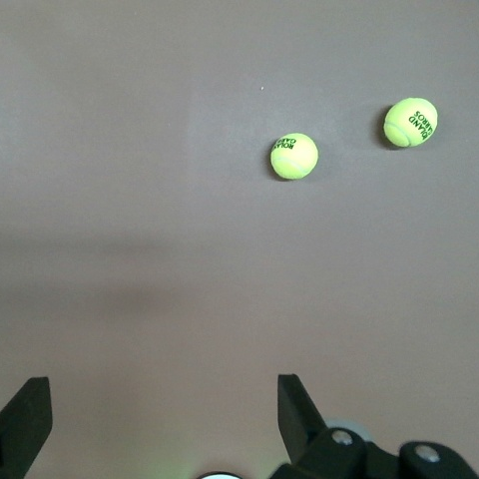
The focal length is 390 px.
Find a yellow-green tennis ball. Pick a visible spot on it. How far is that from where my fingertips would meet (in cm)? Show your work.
Where the fingertips would meet: pixel (164, 381), depth ~ 16.4 cm
Yellow-green tennis ball: pixel (412, 119), depth ~ 53.3 cm
Forward = object depth - fingertip depth = 53.3 - 16.4 = 36.9 cm
Right of the fingertips ~ 32.1 cm
Down from the fingertips ~ -23.0 cm
Total distance = sqrt(forward**2 + right**2 + down**2) = sqrt(36.9**2 + 32.1**2 + (-23.0)**2) = 54.0 cm
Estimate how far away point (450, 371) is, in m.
0.643
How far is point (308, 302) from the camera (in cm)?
64.1
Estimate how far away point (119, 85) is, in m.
0.608
